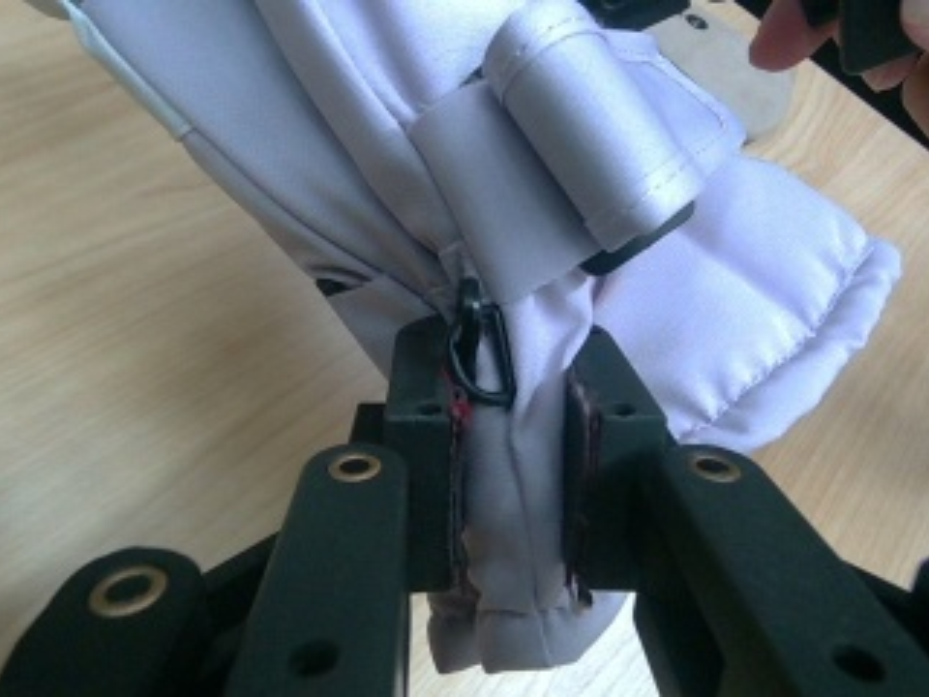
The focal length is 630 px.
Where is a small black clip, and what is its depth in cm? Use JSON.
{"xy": [477, 326], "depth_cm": 9.1}
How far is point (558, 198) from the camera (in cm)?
8.7
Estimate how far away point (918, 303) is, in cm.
32.4
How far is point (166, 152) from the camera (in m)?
0.252
